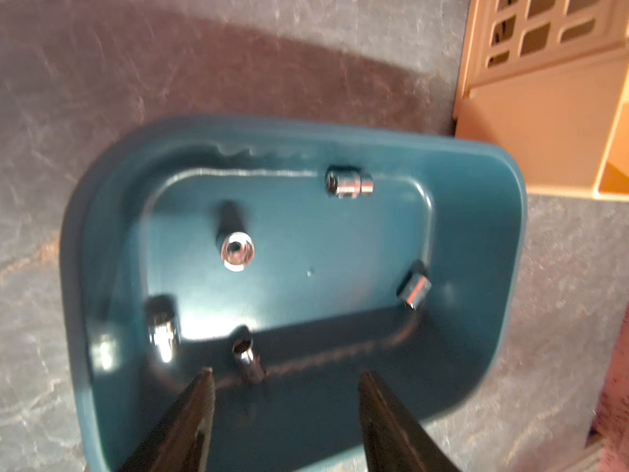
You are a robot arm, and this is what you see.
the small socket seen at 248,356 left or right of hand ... left
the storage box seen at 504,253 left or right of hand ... right
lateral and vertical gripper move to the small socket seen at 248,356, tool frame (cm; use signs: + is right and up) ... -2.4, -5.4
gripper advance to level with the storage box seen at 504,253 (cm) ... 9.2
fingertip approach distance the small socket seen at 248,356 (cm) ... 5.7
